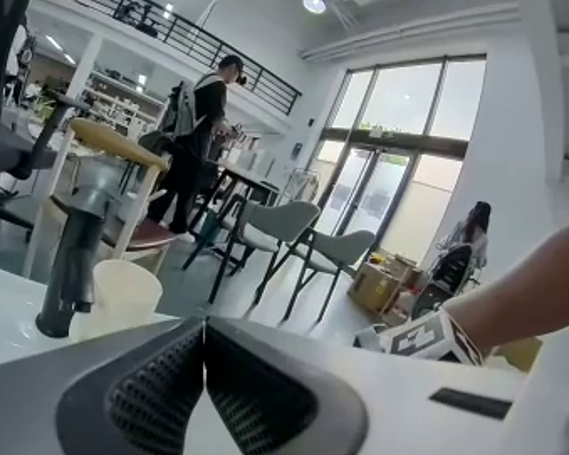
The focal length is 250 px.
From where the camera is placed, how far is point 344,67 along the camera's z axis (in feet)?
18.453

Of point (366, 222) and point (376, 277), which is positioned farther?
point (366, 222)

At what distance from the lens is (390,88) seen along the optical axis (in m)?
4.948

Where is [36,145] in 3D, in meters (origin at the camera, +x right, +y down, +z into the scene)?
(-0.880, -0.284, 0.594)

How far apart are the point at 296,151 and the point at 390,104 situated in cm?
229.3

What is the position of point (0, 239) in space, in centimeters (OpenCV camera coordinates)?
(-124.5, 10.9, 69.0)

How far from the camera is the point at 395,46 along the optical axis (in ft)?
14.800

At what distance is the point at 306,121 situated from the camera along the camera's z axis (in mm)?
6010

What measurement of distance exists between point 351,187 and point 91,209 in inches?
205.33

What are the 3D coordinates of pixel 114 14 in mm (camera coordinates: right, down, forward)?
(-3233, -4512, 3357)

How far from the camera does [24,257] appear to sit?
0.729 metres

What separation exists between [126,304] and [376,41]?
6.184 meters

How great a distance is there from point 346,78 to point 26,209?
22.018 feet

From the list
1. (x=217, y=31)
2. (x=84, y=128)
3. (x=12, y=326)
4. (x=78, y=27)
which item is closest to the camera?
(x=12, y=326)

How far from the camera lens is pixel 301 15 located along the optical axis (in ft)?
17.485

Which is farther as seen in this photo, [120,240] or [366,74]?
[366,74]

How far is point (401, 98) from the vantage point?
4.695 m

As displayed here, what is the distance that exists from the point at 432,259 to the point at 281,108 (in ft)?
15.634

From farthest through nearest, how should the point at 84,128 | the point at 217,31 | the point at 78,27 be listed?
the point at 217,31, the point at 78,27, the point at 84,128

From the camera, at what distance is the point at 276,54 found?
5625mm

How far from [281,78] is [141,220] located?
6.381 meters

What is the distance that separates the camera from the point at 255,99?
5.542 m

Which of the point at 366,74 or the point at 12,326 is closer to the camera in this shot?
the point at 12,326
